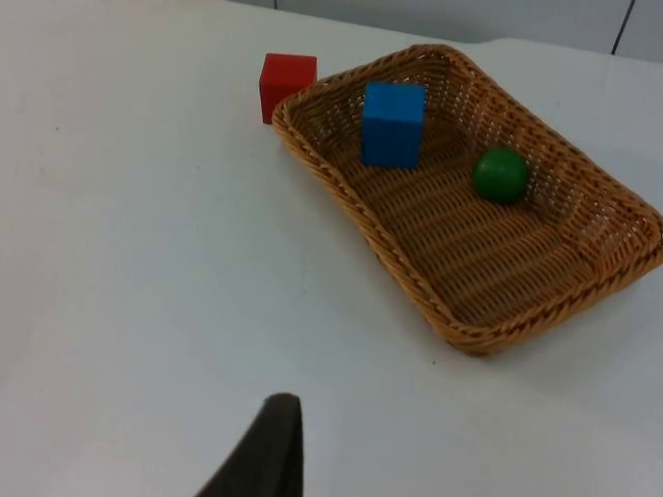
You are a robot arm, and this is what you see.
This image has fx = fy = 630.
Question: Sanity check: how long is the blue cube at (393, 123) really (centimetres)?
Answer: 7.0 cm

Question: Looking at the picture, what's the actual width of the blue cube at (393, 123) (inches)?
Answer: 2.0 in

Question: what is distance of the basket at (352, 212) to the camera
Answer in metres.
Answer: 0.454 m

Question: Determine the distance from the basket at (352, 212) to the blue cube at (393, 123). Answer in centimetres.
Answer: 10.3 cm

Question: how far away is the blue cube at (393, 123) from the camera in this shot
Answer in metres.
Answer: 0.513 m

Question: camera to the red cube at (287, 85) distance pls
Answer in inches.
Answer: 22.7 in

